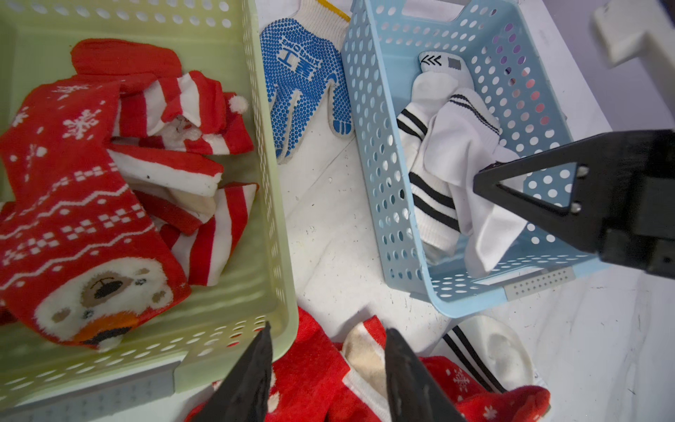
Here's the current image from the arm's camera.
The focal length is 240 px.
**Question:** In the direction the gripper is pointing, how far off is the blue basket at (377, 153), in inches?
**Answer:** 6.3in from the fingertips.

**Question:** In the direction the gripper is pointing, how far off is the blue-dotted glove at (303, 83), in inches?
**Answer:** 9.4in from the fingertips.

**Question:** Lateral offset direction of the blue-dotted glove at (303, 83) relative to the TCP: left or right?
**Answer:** Left.

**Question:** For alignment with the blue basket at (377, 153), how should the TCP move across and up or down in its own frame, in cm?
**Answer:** It's 4.3cm to the right and 2.9cm up in the gripper's frame.

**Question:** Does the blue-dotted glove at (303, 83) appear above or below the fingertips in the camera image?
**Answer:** The blue-dotted glove at (303, 83) appears above the fingertips in the camera image.

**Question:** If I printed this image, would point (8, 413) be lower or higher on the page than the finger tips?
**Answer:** In the image, point (8, 413) appears lower than the finger tips.

